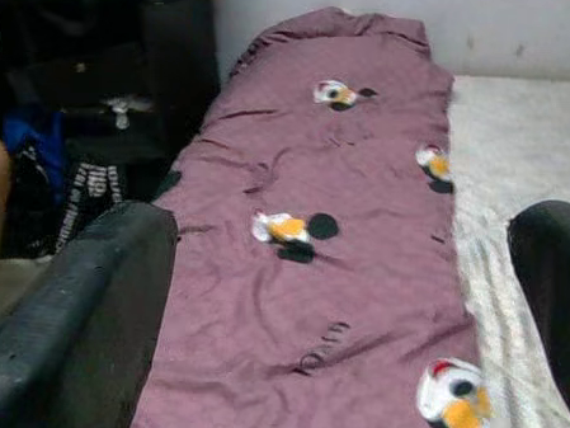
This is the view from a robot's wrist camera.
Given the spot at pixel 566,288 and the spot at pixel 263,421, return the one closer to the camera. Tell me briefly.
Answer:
The closer one is the spot at pixel 566,288.
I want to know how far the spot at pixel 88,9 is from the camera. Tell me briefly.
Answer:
That's 98.4 cm.
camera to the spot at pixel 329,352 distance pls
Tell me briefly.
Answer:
Its depth is about 55.1 cm.
